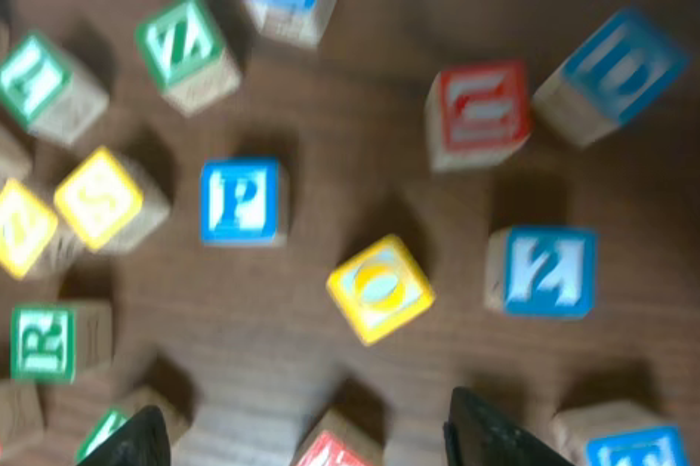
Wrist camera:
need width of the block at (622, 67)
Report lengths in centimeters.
3.0 centimeters

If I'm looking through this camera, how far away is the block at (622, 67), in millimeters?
167 millimeters

